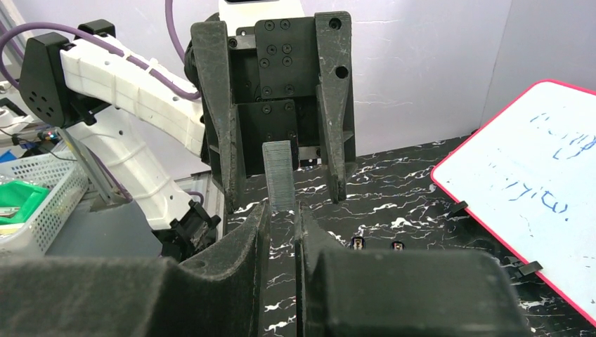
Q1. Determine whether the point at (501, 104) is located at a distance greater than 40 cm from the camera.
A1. Yes

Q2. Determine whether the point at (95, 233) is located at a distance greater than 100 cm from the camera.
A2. No

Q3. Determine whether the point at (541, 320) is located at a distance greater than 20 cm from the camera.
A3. Yes

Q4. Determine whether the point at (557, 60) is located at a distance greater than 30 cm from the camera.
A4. Yes

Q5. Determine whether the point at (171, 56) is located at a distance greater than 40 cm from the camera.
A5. Yes

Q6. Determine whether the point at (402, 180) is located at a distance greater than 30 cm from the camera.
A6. Yes

